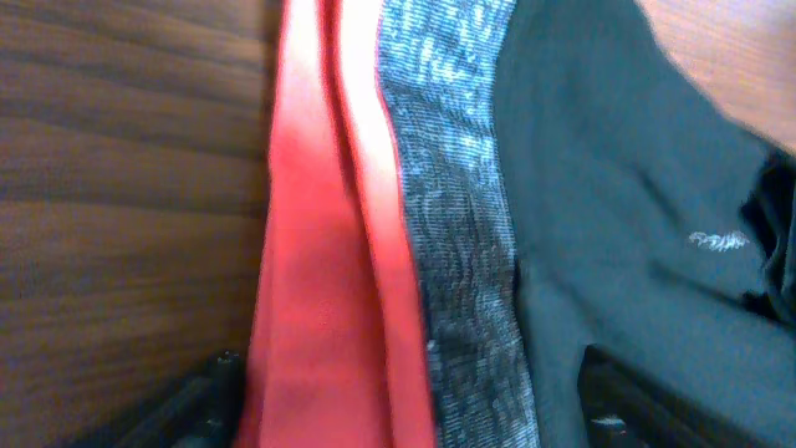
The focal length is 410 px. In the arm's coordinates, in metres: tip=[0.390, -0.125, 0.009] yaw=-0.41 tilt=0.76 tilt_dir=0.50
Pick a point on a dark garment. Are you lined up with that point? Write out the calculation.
Dark garment: pixel (631, 168)
Going straight down, the gripper lands at: (397, 367)
Gap right in the picture: about 0.118 m
Gap up in the picture: about 0.068 m
Picture right, in the arm's axes = (cos(yaw), sin(yaw)) = (cos(-0.41), sin(-0.41)) = (0.917, -0.399)
Picture up, in the arm's axes = (-sin(yaw), cos(yaw)) = (0.399, 0.917)
Move = gap right * picture right + gap up * picture up = 0.118 * (0.917, -0.399) + 0.068 * (0.399, 0.917) = (0.135, 0.015) m
Target = tip + move = (0.390, -0.125) + (0.135, 0.015) = (0.525, -0.110) m
Length of the move = sqrt(0.135^2 + 0.015^2) = 0.136 m
Lined up (within 0.02 m)? 0.136 >= 0.02, so no
